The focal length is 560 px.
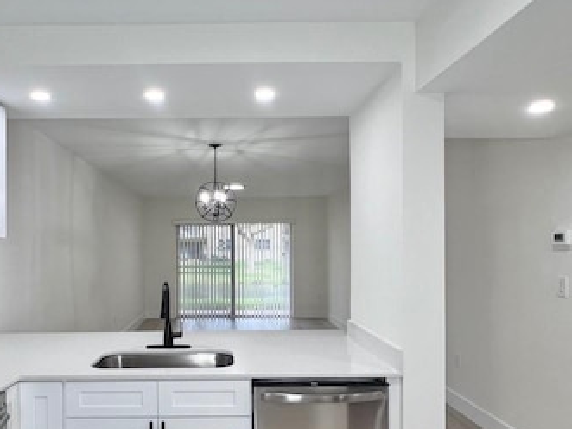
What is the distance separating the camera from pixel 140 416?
239 centimetres

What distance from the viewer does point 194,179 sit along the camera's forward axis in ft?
26.3

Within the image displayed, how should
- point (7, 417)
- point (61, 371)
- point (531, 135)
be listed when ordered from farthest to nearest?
point (531, 135) → point (61, 371) → point (7, 417)

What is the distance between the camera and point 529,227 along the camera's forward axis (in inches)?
159

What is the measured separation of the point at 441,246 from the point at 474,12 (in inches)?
39.2

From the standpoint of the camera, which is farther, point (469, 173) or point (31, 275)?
point (469, 173)

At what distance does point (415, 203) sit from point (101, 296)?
16.3ft

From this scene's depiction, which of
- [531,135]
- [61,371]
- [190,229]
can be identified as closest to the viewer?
[61,371]

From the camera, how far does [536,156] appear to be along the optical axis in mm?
3996

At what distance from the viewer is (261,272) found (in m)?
10.8

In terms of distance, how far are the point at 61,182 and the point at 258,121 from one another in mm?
1929

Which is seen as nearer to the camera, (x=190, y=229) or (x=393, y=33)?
(x=393, y=33)

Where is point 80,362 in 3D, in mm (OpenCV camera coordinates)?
(-1017, 730, 2600)

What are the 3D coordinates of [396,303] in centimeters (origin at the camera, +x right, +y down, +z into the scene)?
(51, 42, 265)

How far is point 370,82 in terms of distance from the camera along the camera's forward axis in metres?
2.88

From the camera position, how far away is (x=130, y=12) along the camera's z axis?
239 centimetres

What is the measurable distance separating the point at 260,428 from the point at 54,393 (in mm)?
942

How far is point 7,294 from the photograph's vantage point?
3483 mm

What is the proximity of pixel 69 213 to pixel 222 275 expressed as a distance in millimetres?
5751

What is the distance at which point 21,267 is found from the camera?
374cm

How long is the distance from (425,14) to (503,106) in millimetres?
763

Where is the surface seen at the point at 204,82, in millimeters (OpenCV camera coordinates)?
(-409, -642, 2758)

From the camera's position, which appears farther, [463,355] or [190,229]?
[190,229]
